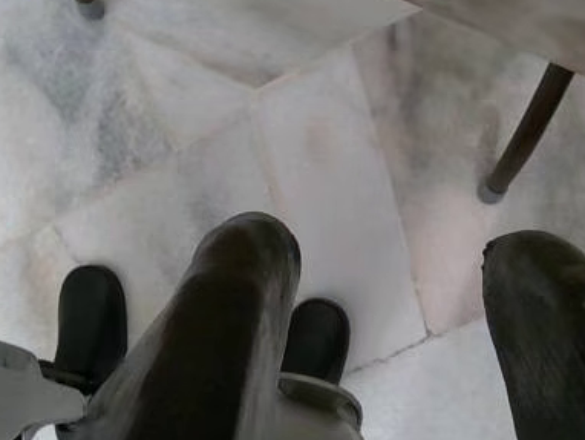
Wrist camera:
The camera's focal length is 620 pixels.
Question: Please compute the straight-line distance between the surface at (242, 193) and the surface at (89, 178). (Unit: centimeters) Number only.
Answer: 16.9

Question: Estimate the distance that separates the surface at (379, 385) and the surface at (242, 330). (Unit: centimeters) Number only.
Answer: 61.9

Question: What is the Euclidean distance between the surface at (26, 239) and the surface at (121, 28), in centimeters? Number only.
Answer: 25.3

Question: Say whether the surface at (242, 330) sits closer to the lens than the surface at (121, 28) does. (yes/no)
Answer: yes

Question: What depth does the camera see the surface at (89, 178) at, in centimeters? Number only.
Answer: 69.6

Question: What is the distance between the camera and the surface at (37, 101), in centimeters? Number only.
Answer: 70.7

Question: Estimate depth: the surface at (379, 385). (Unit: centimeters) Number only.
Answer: 65.7

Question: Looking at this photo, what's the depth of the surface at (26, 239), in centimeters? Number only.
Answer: 70.8

